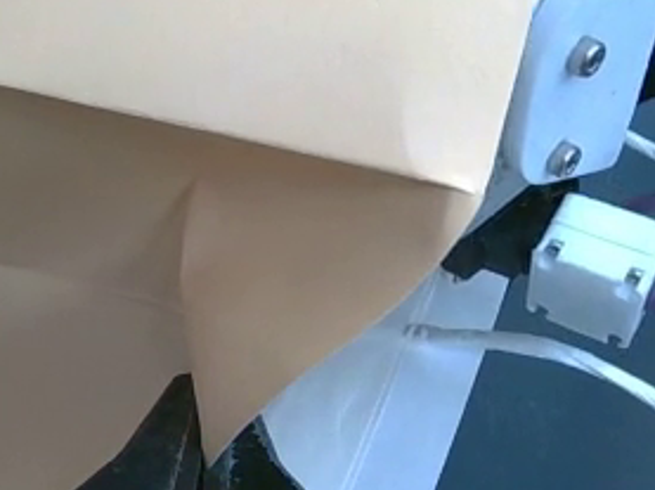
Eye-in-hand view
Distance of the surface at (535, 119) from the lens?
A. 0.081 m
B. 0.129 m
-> B. 0.129 m
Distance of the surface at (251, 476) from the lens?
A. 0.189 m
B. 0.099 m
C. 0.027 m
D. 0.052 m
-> B. 0.099 m
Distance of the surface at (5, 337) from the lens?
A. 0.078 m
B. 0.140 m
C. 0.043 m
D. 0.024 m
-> B. 0.140 m
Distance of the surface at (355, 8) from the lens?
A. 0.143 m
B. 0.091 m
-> B. 0.091 m
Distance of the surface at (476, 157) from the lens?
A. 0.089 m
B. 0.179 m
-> A. 0.089 m
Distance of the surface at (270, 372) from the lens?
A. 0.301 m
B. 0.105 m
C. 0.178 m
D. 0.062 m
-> B. 0.105 m
